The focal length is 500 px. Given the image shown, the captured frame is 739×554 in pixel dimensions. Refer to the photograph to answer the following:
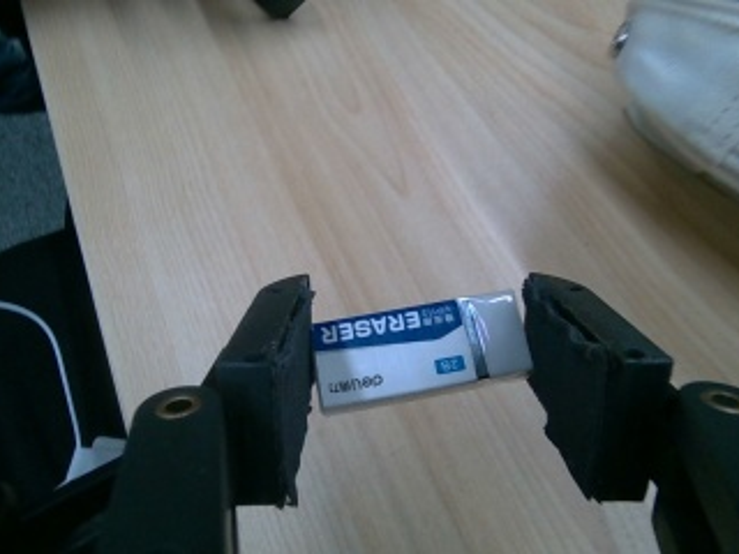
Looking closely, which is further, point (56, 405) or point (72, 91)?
point (56, 405)

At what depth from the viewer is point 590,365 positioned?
72 mm

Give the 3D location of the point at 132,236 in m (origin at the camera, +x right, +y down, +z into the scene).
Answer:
(-0.092, -0.016, 0.197)

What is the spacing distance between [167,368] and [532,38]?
221 mm

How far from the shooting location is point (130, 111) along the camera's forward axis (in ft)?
0.741

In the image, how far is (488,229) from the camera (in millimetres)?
195

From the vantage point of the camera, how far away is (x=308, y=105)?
0.741 ft

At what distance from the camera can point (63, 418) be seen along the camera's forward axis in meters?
0.253

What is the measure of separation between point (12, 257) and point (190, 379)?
21.1 centimetres

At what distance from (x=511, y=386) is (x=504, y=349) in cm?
8.7

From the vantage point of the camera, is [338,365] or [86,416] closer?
[338,365]

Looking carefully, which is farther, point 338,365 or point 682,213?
point 682,213

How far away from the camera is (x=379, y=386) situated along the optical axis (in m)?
0.086

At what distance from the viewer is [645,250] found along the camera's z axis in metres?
0.189

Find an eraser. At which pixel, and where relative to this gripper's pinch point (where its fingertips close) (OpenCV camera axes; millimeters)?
[419, 347], offset (-2, 6, -25)

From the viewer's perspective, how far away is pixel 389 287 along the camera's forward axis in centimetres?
18.5

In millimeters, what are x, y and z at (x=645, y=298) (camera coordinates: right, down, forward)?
(101, 8, 181)
